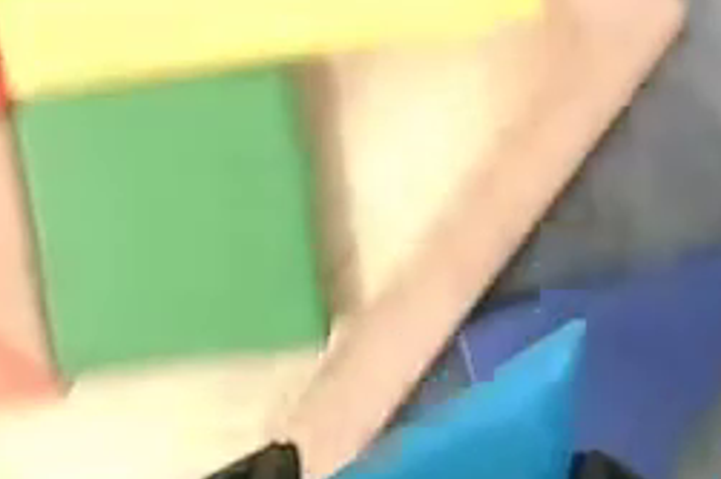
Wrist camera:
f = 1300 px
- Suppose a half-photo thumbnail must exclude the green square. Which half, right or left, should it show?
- Right.
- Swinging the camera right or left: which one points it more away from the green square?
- Right.
